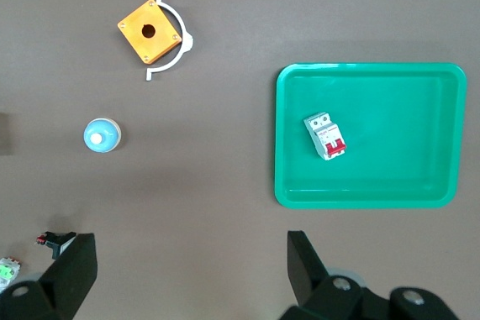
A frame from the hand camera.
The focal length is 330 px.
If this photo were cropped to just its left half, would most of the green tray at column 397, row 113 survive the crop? no
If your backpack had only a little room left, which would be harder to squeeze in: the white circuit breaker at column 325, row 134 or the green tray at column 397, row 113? the green tray
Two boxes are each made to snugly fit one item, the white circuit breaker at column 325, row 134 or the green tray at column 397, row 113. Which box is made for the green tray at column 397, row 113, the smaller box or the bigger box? the bigger box
